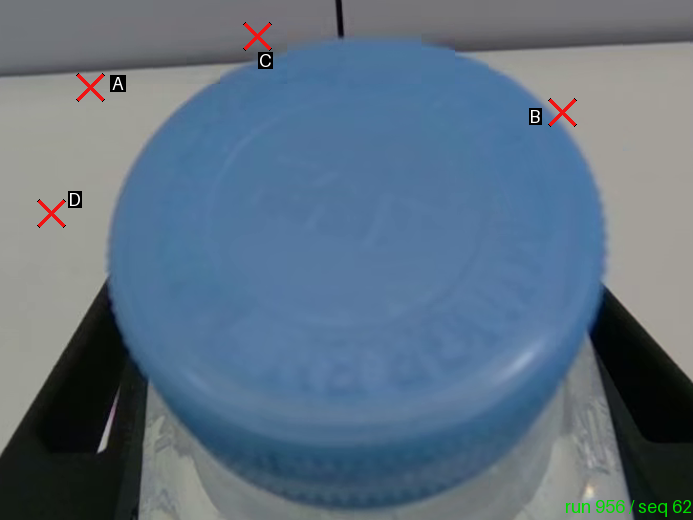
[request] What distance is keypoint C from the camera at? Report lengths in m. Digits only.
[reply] 0.394
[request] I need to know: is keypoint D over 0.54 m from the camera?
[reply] No
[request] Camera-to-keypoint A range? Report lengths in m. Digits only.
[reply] 0.408
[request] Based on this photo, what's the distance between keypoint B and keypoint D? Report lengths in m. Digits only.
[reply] 0.276
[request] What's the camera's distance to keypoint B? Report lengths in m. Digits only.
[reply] 0.369
